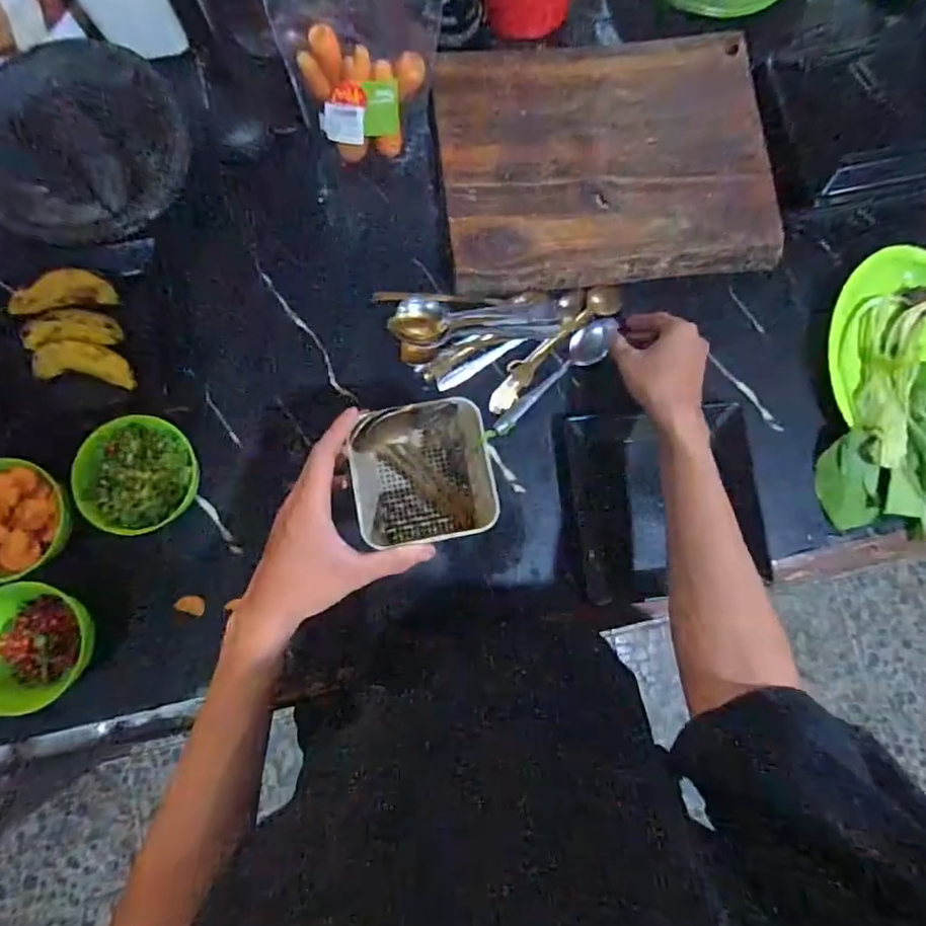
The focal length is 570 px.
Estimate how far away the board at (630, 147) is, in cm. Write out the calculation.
Edge pixels: (441, 176), (767, 149)
True size parallel to the image plane ~ 36.9 cm
Size in the image = sqrt((767 - 441)**2 + (176 - 149)**2) = 327 px
Depth = focal length * true size / size in the image = 570 * 36.9 / 327 = 64.3 cm
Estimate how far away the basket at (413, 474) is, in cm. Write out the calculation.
Edge pixels: (350, 487), (490, 459)
True size parallel to the image plane ~ 13.4 cm
Size in the image = sqrt((490 - 350)**2 + (487 - 459)**2) = 143 px
Depth = focal length * true size / size in the image = 570 * 13.4 / 143 = 53.4 cm
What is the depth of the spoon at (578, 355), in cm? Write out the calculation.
Edge pixels: (487, 430), (619, 327)
True size parallel to the image plane ~ 18.2 cm
Size in the image = sqrt((619 - 487)**2 + (430 - 327)**2) = 167 px
Depth = focal length * true size / size in the image = 570 * 18.2 / 167 = 62.1 cm
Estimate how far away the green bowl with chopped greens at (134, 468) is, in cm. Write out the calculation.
Edge pixels: (69, 475), (200, 475)
True size parallel to the image plane ~ 12.8 cm
Size in the image = 200 - 69 = 131 px
Depth = focal length * true size / size in the image = 570 * 12.8 / 131 = 55.7 cm
